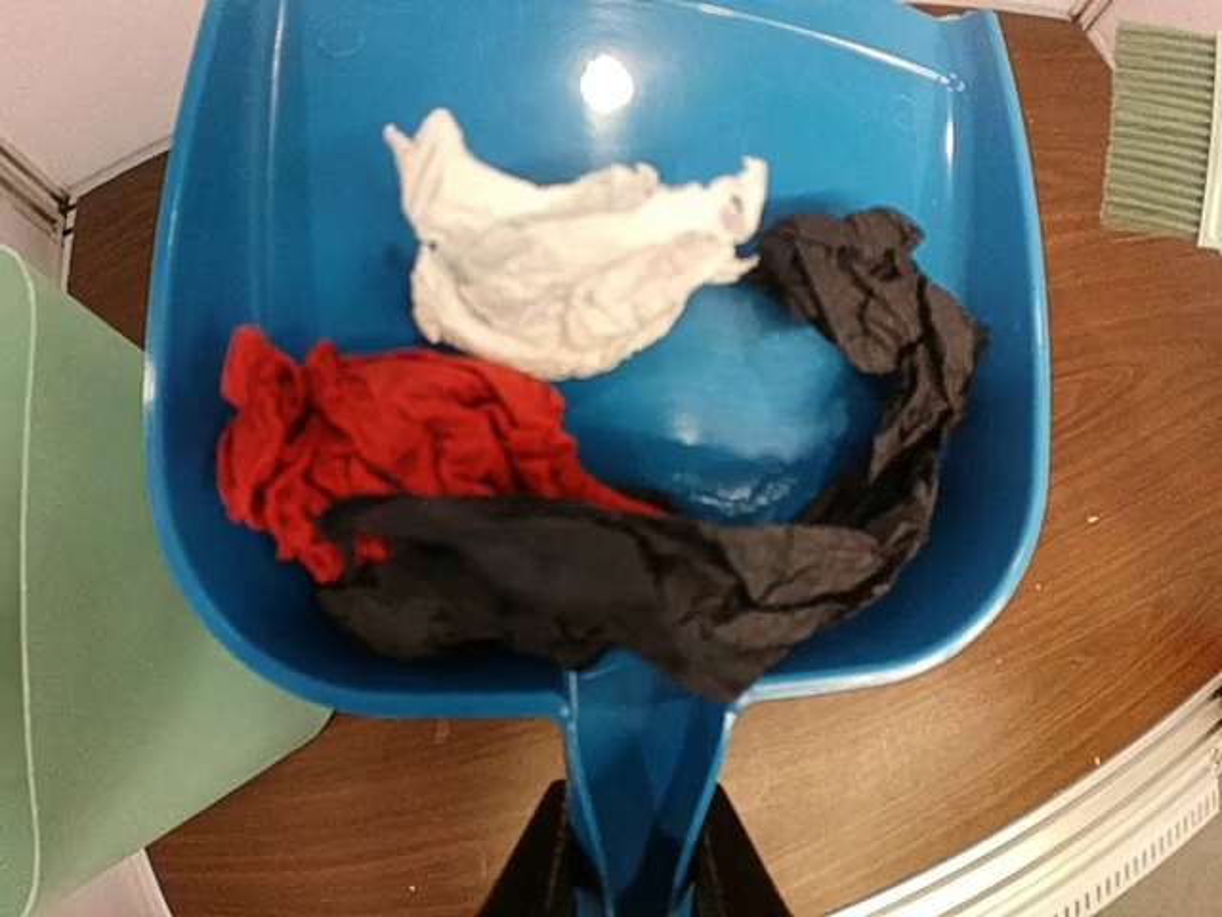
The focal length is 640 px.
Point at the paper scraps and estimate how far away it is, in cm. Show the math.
Pixel: (564, 258)
Endpoints: (542, 379), (572, 181)
Apparent size = √((572 - 542)² + (379 - 181)²) = 200 px
Real size ≈ 2.4 cm
Depth = focal length · real size / apparent size = 640 · 2.4 / 200 = 7.7 cm
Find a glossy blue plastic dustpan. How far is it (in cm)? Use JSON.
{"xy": [631, 115], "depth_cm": 8.3}
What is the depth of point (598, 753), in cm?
7.1
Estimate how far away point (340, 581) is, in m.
0.066
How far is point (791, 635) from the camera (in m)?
0.067
